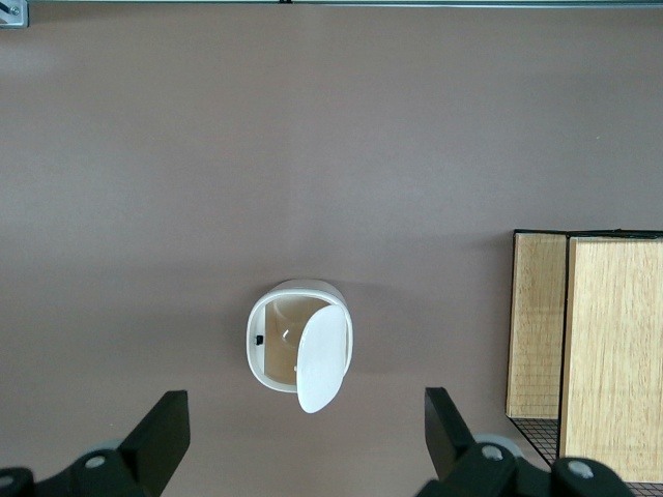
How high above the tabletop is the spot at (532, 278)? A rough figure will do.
approx. 20mm
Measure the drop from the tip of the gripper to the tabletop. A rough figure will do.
approx. 474mm
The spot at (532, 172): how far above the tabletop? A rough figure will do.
approx. 0mm
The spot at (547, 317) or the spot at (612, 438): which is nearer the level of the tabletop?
the spot at (547, 317)
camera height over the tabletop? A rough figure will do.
approx. 624mm
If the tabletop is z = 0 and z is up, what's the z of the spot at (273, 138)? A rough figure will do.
approx. 0mm
